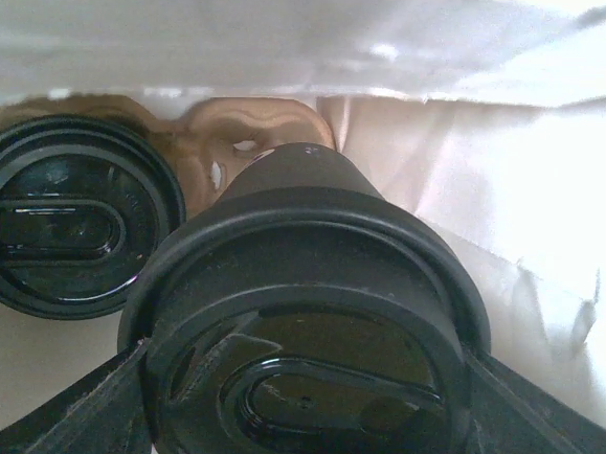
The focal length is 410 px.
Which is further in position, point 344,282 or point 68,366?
point 68,366

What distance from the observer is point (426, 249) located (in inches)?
3.55

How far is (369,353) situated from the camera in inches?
3.29

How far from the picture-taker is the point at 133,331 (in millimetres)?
94

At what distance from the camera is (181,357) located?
3.22 inches

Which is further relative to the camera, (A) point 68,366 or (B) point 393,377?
(A) point 68,366

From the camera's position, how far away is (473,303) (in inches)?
3.76

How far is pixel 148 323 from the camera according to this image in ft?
0.311

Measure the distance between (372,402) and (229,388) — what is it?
0.032 m

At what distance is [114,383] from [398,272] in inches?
2.34

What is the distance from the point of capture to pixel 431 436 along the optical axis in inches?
3.56

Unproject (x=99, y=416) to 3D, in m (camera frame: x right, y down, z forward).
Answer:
(-0.036, 0.034, 0.072)

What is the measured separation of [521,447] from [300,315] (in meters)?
0.044

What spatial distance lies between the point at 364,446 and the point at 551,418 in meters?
0.046

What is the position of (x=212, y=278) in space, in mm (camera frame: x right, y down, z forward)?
(-18, 10, 82)

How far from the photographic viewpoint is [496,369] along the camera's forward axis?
0.080 m

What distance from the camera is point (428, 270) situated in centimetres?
9.3

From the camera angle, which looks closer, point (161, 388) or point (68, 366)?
point (161, 388)

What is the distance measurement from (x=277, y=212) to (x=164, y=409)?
0.049 m

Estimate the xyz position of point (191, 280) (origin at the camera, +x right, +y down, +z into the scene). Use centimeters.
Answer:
(-2.4, 1.1, 8.6)
